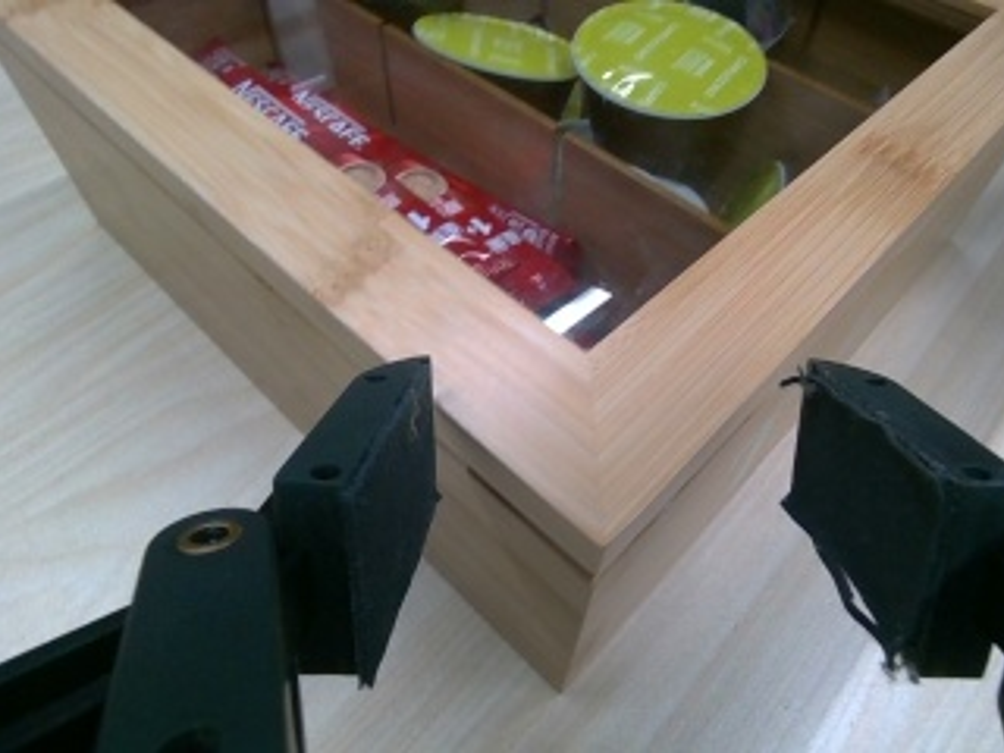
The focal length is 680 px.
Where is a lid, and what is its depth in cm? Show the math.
Position in the image: (669, 58)
Endpoints: (575, 61), (763, 61)
Span in pixels = 763 - 575 = 188 px
Physical span ~ 5.2 cm
Distance from the camera = focal length * physical span / span in pixels = 680 * 5.2 / 188 = 18.8 cm
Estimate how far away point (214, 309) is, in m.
0.182
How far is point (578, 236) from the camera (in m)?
0.182
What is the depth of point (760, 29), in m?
0.233
